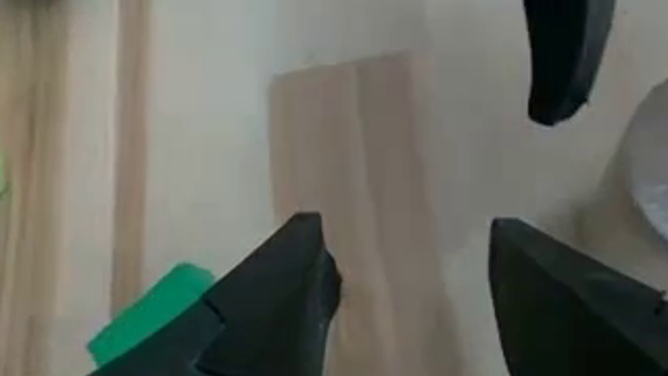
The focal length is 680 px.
the spot at pixel (299, 105) camera depth: 17.4 cm
viewer distance to the spot at pixel (272, 69): 17.8 cm
the spot at pixel (416, 251) z-depth: 15.7 cm
nearest to cam (the spot at pixel (1, 174)|the spot at pixel (264, 356)): the spot at pixel (264, 356)
nearest to cam (the spot at pixel (514, 74)|the spot at pixel (145, 11)): the spot at pixel (514, 74)
direct distance the spot at pixel (272, 69)–the spot at pixel (299, 105): 1.3 cm
